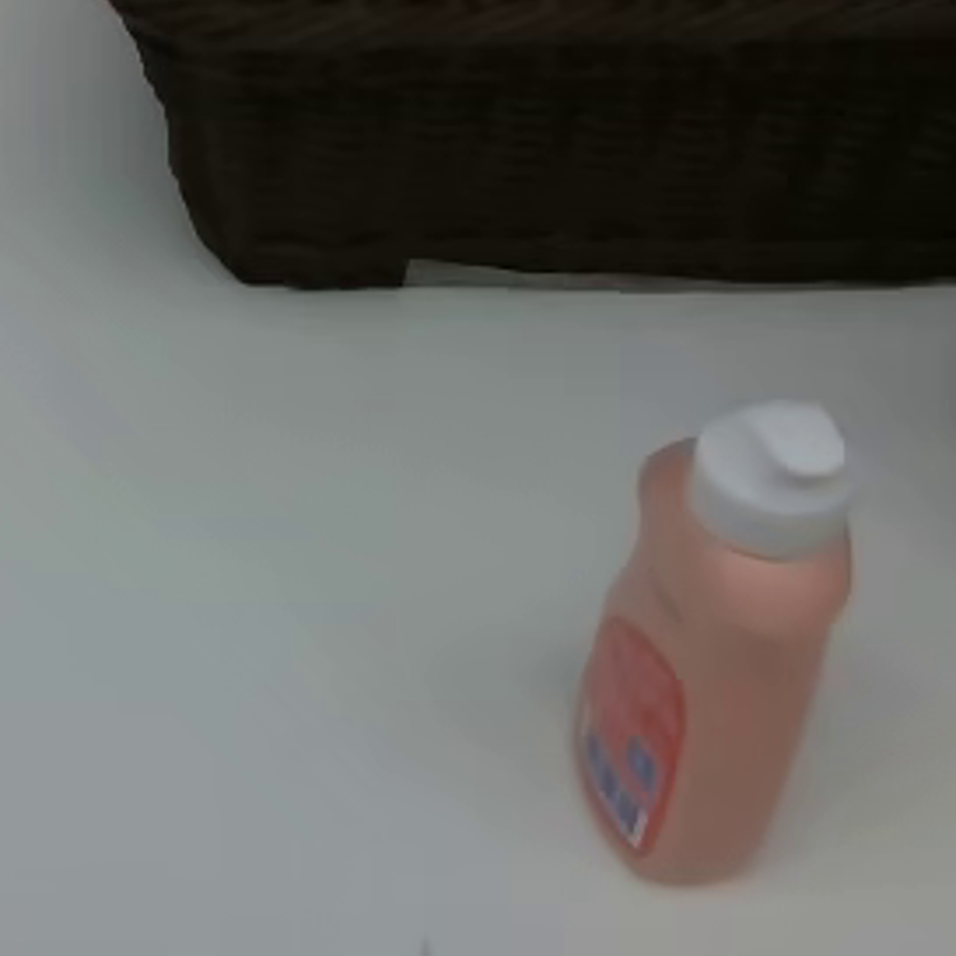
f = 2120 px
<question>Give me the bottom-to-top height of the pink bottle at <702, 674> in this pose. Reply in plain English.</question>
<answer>Its top is 11.5cm up.</answer>
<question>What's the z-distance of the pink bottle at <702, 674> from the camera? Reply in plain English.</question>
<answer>Estimated at 39.5cm.</answer>
